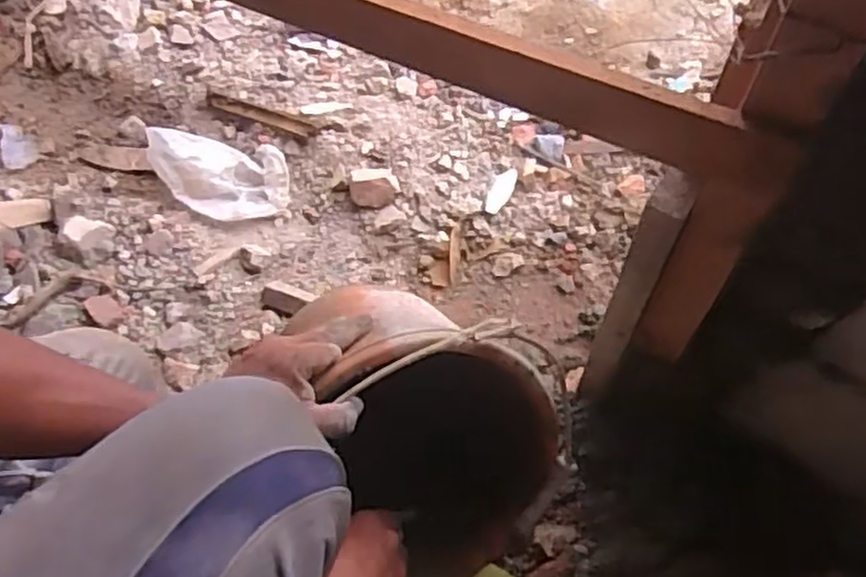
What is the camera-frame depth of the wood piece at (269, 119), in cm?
107.9
